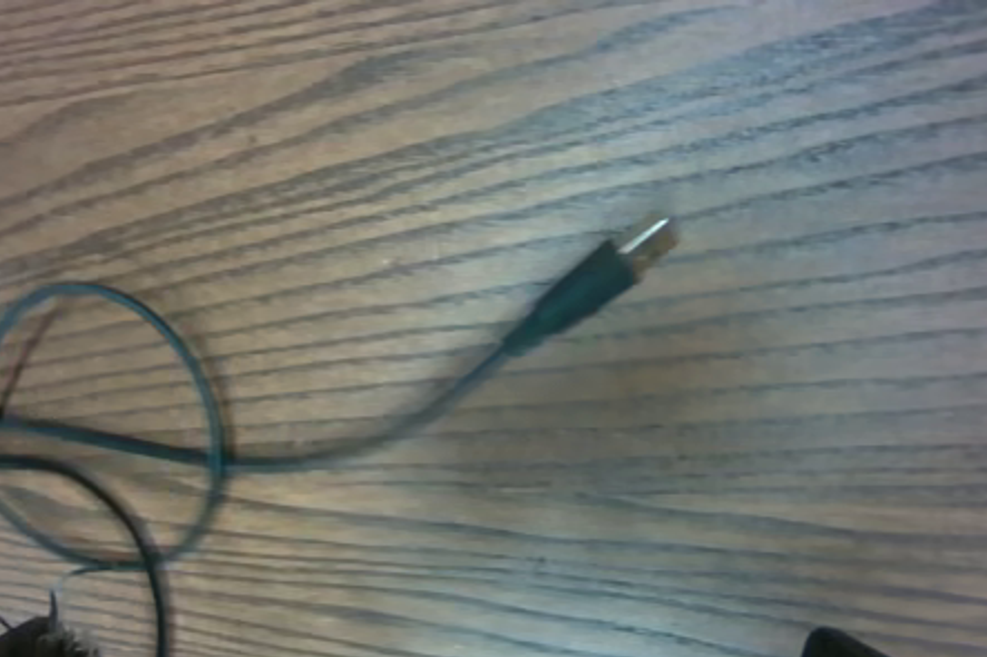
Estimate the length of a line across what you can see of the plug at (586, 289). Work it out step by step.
True size ≈ 5.2 cm
Endpoints: (511, 353), (670, 220)
Apparent size = sqrt((670 - 511)^2 + (353 - 220)^2) = 207 px
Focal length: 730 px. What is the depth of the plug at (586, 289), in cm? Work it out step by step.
Distance from the camera = focal length * true size / apparent size = 730 * 5.2 / 207 = 18.3 cm
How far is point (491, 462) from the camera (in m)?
0.201
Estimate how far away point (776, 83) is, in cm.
16.8
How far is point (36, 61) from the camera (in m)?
0.225
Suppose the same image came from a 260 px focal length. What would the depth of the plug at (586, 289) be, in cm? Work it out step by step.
Distance from the camera = focal length * true size / apparent size = 260 * 5.2 / 207 = 6.5 cm
